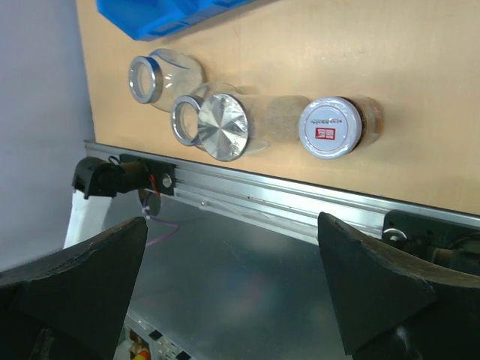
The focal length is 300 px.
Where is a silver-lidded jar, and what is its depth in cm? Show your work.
Pixel: (163, 75)
Endpoints: (156, 106), (173, 51)
Apparent size = √((173 − 156)² + (106 − 51)²) = 58 px
Actual size ≈ 8.8 cm
Depth = focal length × actual size ÷ apparent size = 300 × 8.8 ÷ 58 = 45.5 cm
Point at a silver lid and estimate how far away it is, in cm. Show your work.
Pixel: (145, 93)
Endpoints: (145, 56), (145, 103)
Apparent size = 103 − 56 = 47 px
Actual size ≈ 6.6 cm
Depth = focal length × actual size ÷ apparent size = 300 × 6.6 ÷ 47 = 42.1 cm
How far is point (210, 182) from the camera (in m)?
0.555
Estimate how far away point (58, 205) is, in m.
0.809
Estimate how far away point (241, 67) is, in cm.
44.6
